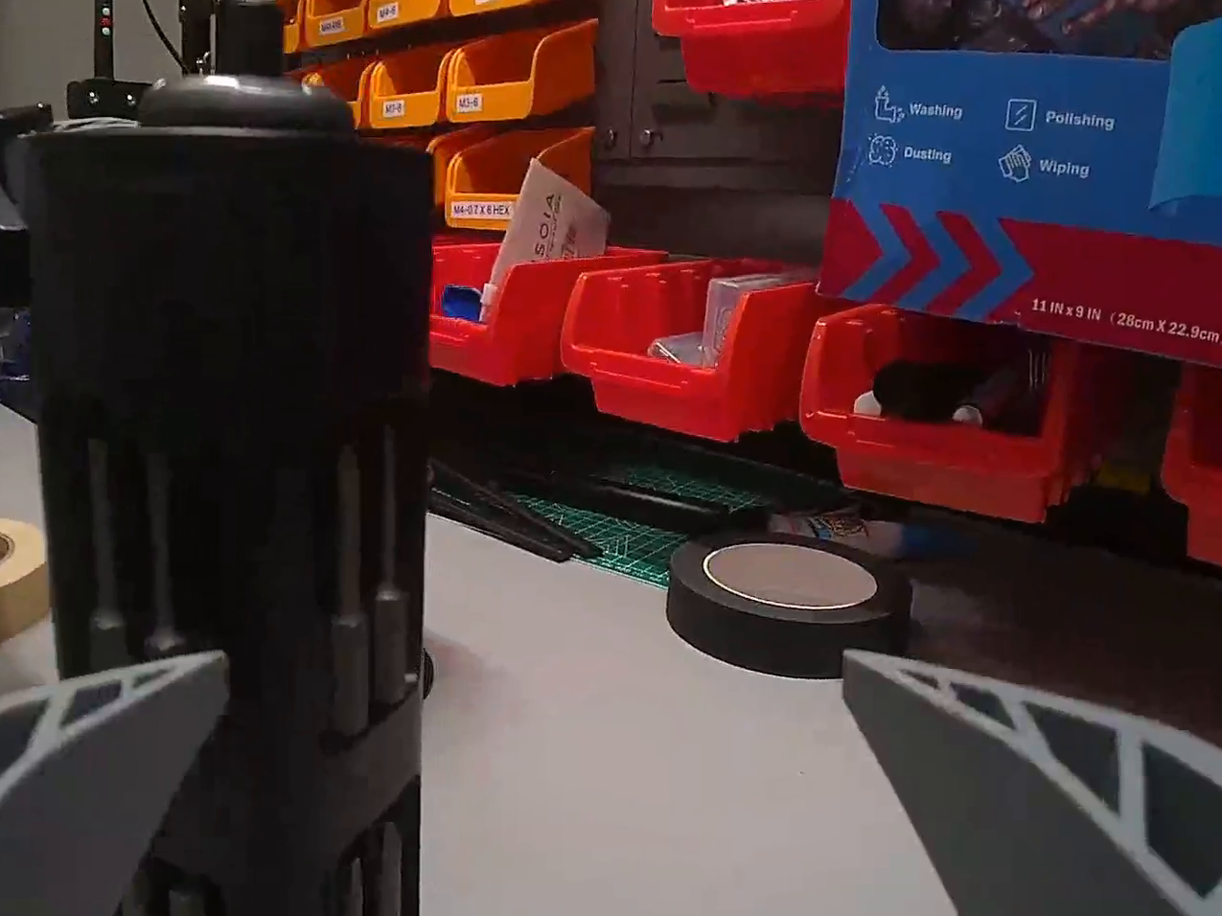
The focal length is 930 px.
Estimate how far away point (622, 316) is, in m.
0.494
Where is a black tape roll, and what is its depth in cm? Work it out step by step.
Position in the image: (777, 605)
Edge pixels: (667, 590), (908, 620)
Size in pixels = √((908 - 667)² + (620 - 590)²) = 243 px
Real size ≈ 10.4 cm
Distance from the camera = focal length · real size / size in pixels = 930 · 10.4 / 243 = 39.8 cm
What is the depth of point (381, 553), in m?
0.154
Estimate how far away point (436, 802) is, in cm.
29.5
